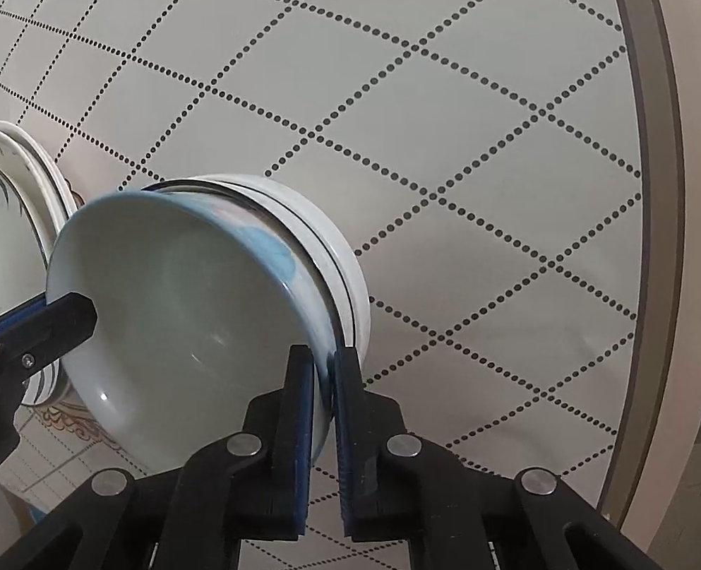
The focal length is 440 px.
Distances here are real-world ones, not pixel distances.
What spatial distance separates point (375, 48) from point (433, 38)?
26 millimetres

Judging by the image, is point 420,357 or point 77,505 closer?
point 77,505

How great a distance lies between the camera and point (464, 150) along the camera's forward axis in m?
0.177

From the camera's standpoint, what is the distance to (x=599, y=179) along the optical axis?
0.165m

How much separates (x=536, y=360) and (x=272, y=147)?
0.163 m

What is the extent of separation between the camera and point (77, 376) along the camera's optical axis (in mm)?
135

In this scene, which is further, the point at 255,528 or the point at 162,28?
the point at 162,28

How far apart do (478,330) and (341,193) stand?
0.294ft

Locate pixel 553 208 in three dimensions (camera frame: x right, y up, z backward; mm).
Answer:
(89, 32, -174)

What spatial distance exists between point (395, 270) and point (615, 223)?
10.5cm

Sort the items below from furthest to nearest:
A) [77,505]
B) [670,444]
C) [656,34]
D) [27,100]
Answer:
[27,100]
[670,444]
[656,34]
[77,505]

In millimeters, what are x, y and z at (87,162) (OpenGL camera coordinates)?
(-162, 73, -226)

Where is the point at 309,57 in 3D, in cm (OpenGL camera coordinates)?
(-1.8, 10.4, -18.0)

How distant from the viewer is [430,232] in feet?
0.625

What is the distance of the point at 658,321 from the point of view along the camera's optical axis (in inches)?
6.86

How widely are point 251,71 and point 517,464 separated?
24.6cm

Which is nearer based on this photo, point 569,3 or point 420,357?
point 569,3

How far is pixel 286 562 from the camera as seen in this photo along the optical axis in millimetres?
283

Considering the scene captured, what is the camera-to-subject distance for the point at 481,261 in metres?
0.189

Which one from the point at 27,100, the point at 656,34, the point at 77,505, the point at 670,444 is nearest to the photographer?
the point at 77,505

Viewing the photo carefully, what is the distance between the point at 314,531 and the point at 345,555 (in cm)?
3.1

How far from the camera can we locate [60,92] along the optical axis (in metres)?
0.217

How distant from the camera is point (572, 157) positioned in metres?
0.166
